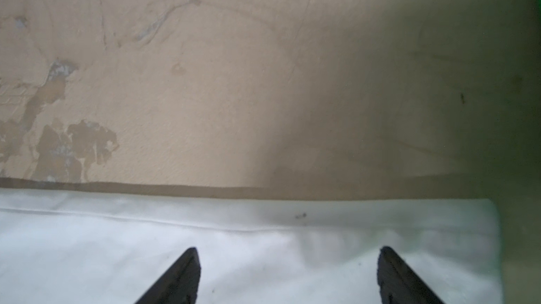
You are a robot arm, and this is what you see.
How far forward, along the gripper's axis, is the fabric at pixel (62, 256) from the tips of the jaws, in millimeters? -> 40 millimetres
The fabric on the left side of the tool? -> yes
